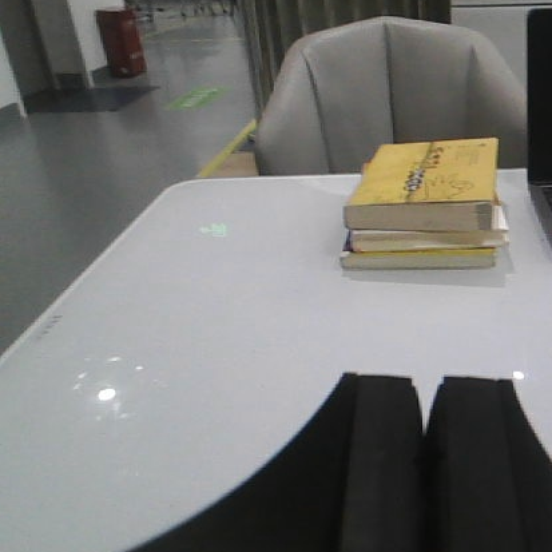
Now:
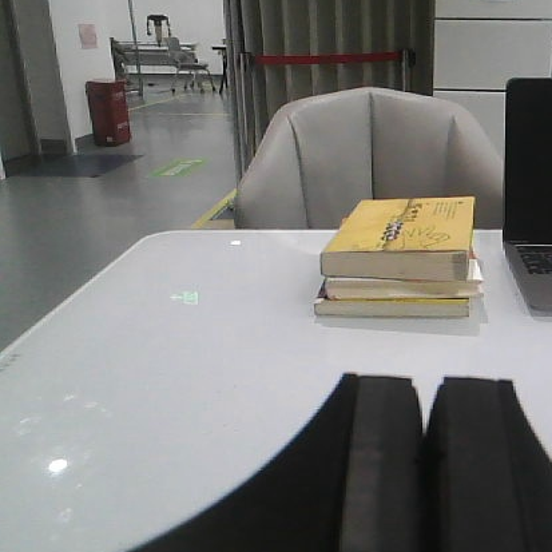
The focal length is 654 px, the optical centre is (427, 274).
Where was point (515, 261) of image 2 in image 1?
[540, 204]
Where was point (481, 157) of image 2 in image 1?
[503, 87]
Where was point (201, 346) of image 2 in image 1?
[232, 304]
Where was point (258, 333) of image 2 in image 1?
[287, 289]
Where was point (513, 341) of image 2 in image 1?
[540, 291]
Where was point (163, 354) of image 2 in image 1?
[197, 314]
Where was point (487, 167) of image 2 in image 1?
[509, 98]
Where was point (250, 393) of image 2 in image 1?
[283, 353]
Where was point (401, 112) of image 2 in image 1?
[420, 44]
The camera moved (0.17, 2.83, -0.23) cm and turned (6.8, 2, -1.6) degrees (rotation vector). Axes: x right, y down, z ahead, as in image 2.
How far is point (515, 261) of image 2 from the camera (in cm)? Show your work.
Match in image 1: (540, 204)
Lens distortion: small
Corrected for the turn = (540, 204) rotated by (-6.8, -2, 1.6) degrees = (517, 285)
Shift in y = 285 − 261 = 24 px
Pixels from centre = 285 − 274 = 11 px
Depth = (focal length × move down − pixels from centre × move ahead) ÷ shift = (654 × 2.83 − 11 × (-0.23)) ÷ 24 = (1850.82 − (-2.53)) ÷ 24 = 1853.35 ÷ 24 = 77.2 cm
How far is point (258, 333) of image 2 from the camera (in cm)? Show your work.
Match in image 1: (287, 289)
Lens distortion: small
Corrected for the turn = (287, 289) rotated by (-6.8, -2, 1.6) degrees = (260, 363)
Shift in y = 363 − 333 = 30 px
Pixels from centre = 363 − 274 = 89 px
Depth = (focal length × move down − pixels from centre × move ahead) ÷ shift = (654 × 2.83 − 89 × (-0.23)) ÷ 30 = (1850.82 − (-20.47)) ÷ 30 = 1871.29 ÷ 30 = 62.4 cm
